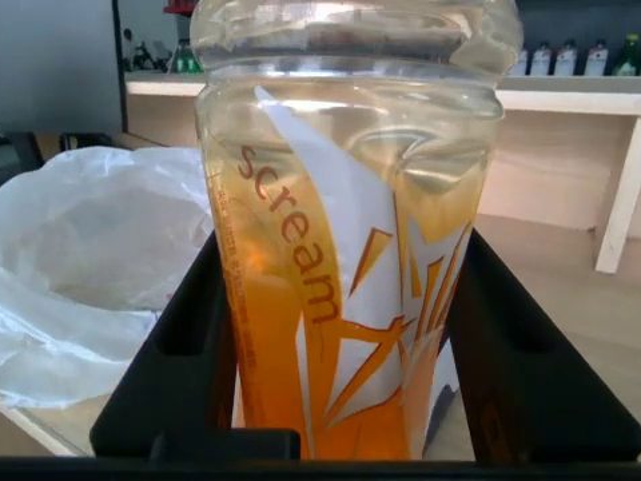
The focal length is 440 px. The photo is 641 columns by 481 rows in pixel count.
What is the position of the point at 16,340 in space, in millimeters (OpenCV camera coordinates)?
(-226, 74, 318)

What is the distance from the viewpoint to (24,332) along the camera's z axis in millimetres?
322

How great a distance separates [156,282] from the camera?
468 mm

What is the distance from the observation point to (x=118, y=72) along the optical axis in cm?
68.8

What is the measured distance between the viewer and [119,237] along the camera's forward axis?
1.659 ft

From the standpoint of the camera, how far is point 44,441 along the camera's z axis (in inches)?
11.59

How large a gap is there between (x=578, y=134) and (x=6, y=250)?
604 millimetres

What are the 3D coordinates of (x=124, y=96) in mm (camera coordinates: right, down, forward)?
(-320, -235, 707)

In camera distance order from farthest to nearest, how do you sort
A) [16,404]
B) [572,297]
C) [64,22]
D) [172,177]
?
[64,22], [172,177], [572,297], [16,404]

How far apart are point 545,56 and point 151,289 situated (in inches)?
67.57

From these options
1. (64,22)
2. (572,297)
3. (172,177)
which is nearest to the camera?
(572,297)

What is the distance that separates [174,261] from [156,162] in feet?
0.37

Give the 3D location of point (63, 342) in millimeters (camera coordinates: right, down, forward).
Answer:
(-192, 76, 321)

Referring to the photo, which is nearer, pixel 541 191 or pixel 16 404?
pixel 16 404

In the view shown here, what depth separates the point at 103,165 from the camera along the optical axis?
1.514 ft

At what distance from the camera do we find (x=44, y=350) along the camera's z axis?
0.31 m

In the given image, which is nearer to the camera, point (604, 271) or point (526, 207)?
point (604, 271)

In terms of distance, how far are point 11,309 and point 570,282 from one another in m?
0.48

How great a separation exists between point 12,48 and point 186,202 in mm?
529

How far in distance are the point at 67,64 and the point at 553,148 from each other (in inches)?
29.36

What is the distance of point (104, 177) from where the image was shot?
470 millimetres

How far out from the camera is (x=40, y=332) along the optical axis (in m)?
0.32

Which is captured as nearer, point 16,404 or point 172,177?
point 16,404
